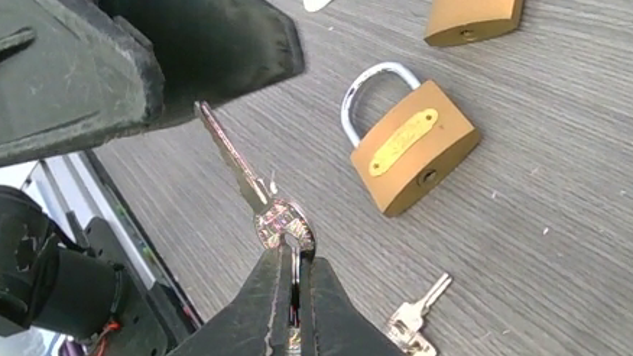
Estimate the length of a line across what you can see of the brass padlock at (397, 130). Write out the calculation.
True span ≈ 6.3 cm
Edges: (356, 167), (441, 92)
Span in the image = √((441 − 356)² + (167 − 92)²) = 113 px
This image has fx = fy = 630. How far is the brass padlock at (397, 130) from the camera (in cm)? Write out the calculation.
Depth = focal length × true span / span in the image = 630 × 6.3 / 113 = 35.1 cm
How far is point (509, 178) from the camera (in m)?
0.311
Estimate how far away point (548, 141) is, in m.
0.304
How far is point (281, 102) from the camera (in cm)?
46.4
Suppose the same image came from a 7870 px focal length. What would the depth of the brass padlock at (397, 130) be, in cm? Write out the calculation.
Depth = focal length × true span / span in the image = 7870 × 6.3 / 113 = 438.8 cm
